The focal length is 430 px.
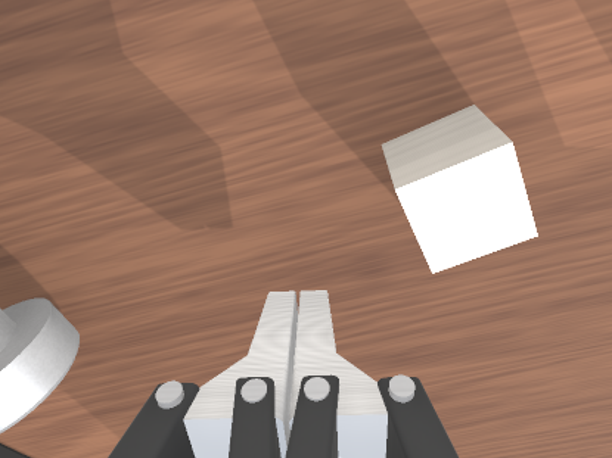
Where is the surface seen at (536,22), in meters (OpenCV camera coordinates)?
(0.050, -0.045, 0.087)

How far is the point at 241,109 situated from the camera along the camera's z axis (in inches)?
3.99

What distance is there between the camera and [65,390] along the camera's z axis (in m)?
0.16

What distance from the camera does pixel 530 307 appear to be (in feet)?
0.43

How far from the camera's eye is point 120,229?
4.79 inches

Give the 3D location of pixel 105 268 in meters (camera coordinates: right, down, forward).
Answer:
(-0.057, 0.011, 0.130)

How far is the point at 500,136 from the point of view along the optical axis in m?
0.08

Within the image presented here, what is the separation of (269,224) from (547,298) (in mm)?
89

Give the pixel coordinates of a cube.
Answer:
[460, 187]

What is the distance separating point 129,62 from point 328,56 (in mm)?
44

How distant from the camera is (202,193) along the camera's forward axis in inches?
4.51

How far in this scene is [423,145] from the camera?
94 millimetres

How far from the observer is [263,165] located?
0.11 meters
